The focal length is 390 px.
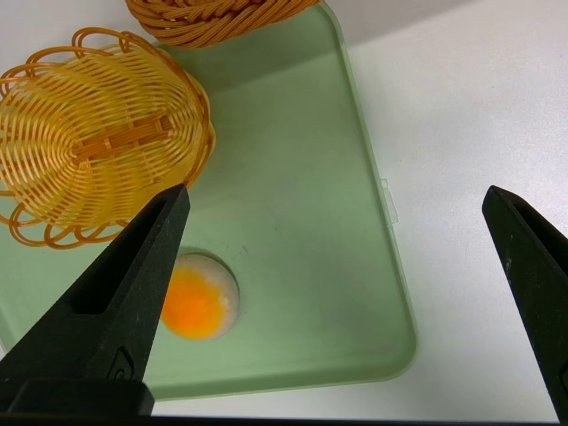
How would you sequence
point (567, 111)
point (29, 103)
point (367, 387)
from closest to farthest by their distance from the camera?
1. point (567, 111)
2. point (29, 103)
3. point (367, 387)

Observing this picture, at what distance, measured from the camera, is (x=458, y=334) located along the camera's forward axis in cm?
26.2

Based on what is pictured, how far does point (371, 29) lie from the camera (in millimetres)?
231

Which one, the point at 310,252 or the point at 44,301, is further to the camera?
the point at 44,301

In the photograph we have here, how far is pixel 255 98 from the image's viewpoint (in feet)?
0.85

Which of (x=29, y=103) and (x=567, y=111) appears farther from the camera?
(x=29, y=103)

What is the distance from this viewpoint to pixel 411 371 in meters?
0.28

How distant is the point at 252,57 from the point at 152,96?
2.84 inches

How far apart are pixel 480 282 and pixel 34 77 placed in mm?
315

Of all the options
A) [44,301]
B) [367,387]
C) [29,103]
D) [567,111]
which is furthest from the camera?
[44,301]

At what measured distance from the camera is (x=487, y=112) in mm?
224

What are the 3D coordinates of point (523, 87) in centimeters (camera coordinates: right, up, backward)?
(13.9, 7.3, -21.6)

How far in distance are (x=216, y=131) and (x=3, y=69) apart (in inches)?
7.34

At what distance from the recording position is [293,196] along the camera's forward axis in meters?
0.27

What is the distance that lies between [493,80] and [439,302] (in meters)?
0.15

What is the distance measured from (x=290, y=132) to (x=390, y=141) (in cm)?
6.6

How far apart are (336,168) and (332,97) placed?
0.04 metres

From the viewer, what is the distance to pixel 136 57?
0.23 meters

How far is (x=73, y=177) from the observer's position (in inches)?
11.58

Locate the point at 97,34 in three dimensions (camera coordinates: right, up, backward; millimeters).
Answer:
(-126, 121, -266)

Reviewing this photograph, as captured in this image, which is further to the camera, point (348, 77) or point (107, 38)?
point (107, 38)

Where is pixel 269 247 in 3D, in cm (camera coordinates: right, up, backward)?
(-1.0, -2.5, -28.3)

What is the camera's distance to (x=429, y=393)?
27.9 centimetres
